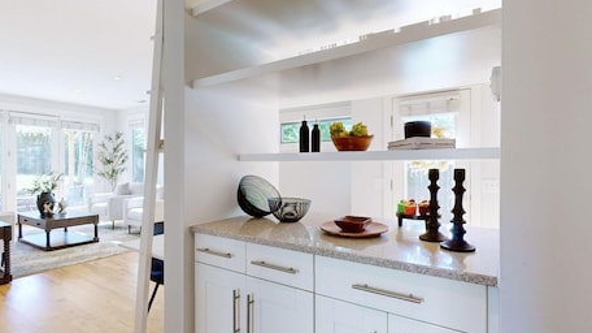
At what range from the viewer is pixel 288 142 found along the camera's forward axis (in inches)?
174

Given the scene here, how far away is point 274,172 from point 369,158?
1040mm

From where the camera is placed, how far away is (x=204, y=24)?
5.88 feet

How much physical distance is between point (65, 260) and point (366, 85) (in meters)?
4.13

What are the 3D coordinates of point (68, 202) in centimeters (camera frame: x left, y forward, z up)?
(481, 724, -76)

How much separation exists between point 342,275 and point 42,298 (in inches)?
120

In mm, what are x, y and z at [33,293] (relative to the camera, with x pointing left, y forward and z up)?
(2356, 3085, -1142)

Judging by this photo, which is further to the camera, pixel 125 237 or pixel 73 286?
pixel 125 237

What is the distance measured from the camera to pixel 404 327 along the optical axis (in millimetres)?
1062

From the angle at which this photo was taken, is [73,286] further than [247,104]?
Yes

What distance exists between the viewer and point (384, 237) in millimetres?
1428

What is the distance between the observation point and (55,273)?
11.8 ft

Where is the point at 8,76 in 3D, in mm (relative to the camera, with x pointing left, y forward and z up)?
(4191, 5051, 1321)

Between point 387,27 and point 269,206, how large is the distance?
1212mm

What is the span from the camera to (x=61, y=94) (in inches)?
249

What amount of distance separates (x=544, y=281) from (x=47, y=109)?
27.4ft

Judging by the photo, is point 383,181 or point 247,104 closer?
point 247,104

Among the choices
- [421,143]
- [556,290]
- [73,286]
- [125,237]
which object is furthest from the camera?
[125,237]

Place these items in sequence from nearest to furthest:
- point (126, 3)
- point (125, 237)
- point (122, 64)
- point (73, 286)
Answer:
point (126, 3) < point (73, 286) < point (122, 64) < point (125, 237)

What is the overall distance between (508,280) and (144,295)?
1860 millimetres

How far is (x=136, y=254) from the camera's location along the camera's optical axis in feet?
14.1

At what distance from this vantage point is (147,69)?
4.65m

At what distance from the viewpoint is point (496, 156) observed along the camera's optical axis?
41.7 inches
